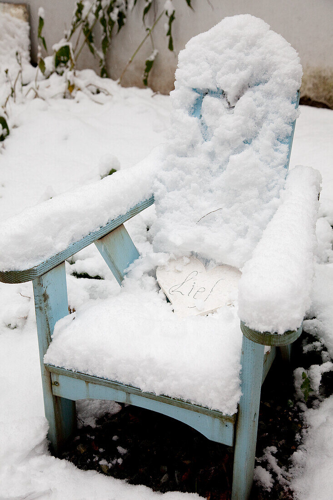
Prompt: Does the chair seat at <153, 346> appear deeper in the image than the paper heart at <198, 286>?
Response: no

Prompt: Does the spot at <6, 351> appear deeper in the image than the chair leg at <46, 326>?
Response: yes

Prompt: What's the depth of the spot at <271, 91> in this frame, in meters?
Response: 1.634 meters

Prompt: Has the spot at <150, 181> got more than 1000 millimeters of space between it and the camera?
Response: yes

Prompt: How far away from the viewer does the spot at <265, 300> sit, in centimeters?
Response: 112.6 centimeters

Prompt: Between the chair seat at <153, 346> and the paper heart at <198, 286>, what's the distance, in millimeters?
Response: 336 millimeters

